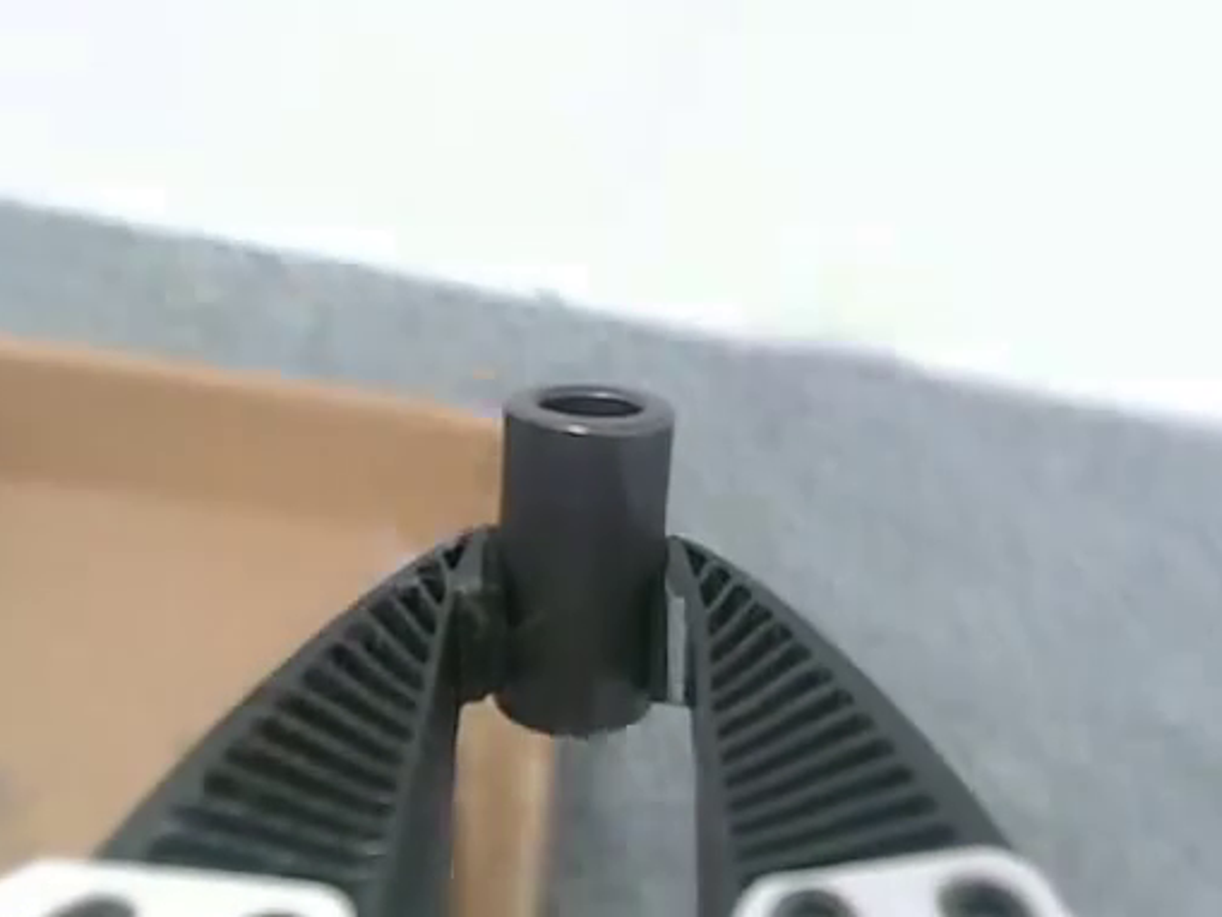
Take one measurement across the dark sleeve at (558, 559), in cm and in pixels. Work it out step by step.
Actual span ~ 1.8 cm
Edges: (500, 559), (668, 561)
Apparent span = sqrt((668 - 500)**2 + (561 - 559)**2) = 168 px
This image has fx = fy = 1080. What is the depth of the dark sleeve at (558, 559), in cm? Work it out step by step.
Depth = focal length * actual span / apparent span = 1080 * 1.8 / 168 = 11.6 cm
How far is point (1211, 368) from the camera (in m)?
0.433
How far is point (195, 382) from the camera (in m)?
0.267
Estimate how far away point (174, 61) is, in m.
0.364
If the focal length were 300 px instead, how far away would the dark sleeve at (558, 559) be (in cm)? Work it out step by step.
Depth = focal length * actual span / apparent span = 300 * 1.8 / 168 = 3.2 cm
